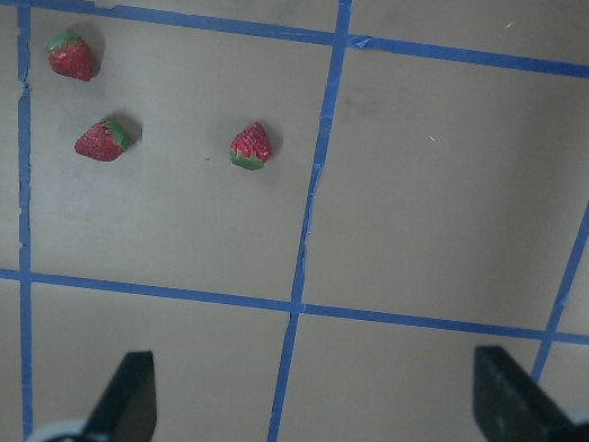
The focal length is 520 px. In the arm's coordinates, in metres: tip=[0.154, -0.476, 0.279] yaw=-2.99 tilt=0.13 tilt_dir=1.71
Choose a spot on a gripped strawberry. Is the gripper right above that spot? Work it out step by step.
Gripped strawberry: at (251, 145)
Where the gripper would land: (289, 163)
Offset right in the image: about -0.030 m
Offset up in the image: about 0.022 m
Image right, in the arm's axes = (cos(yaw), sin(yaw)) = (cos(-2.99), sin(-2.99)) = (-0.989, -0.151)
Image up, in the arm's axes = (-sin(yaw), cos(yaw)) = (0.151, -0.989)
Move = offset right * image right + offset up * image up = -0.030 * (-0.989, -0.151) + 0.022 * (0.151, -0.989) = (0.033, -0.017) m
New position = tip + move = (0.154, -0.476) + (0.033, -0.017) = (0.187, -0.493) m
Length of the move = sqrt(0.033^2 + (-0.017)^2) = 0.037 m
Lined up (within 0.02 m)? 0.037 >= 0.02, so no
